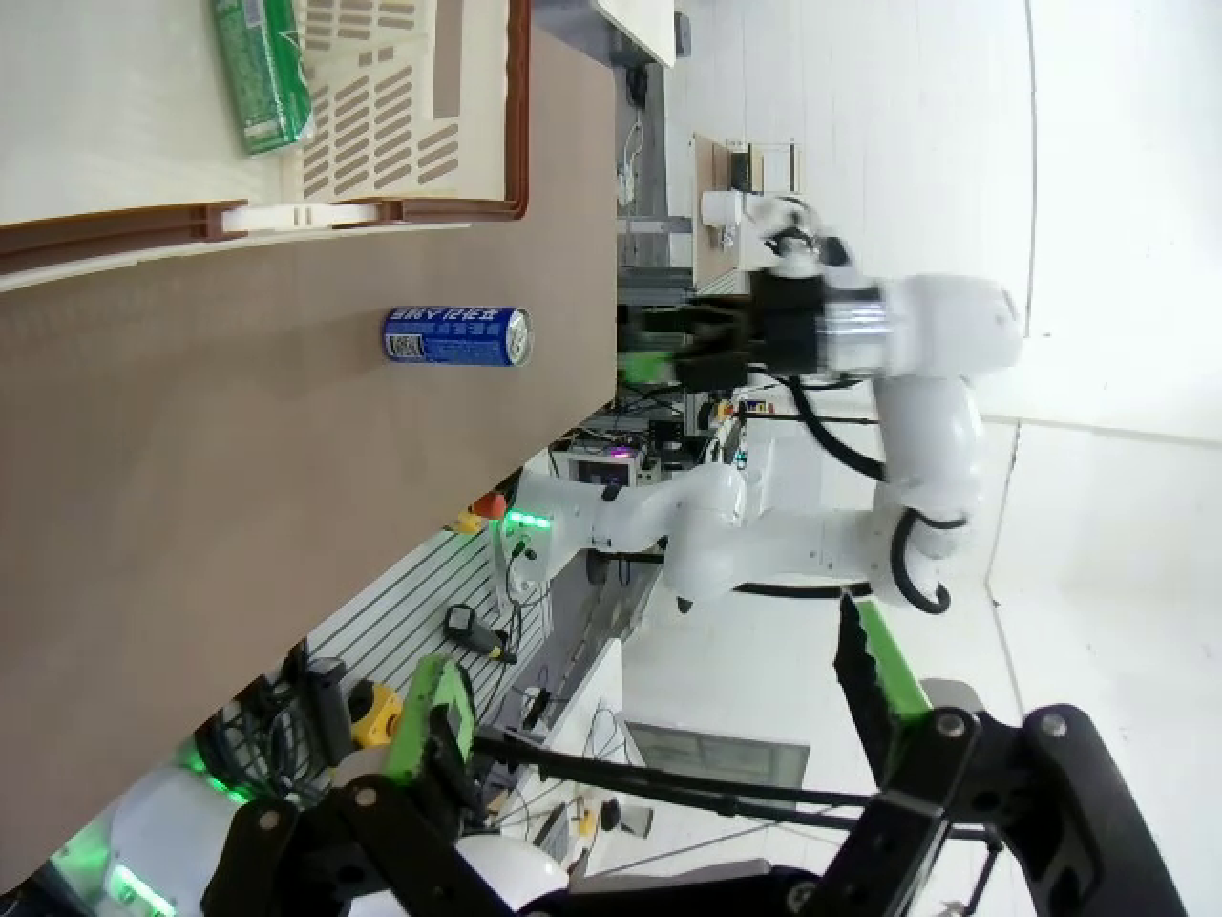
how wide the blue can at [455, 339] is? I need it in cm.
I'd put it at 5.1 centimetres.

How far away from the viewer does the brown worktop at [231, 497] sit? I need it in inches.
Maybe 17.6 inches.

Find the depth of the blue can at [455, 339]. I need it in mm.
The depth is 584 millimetres.

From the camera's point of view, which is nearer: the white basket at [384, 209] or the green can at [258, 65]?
It looks like the white basket is nearer.

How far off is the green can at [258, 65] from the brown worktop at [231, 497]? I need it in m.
~0.299 metres

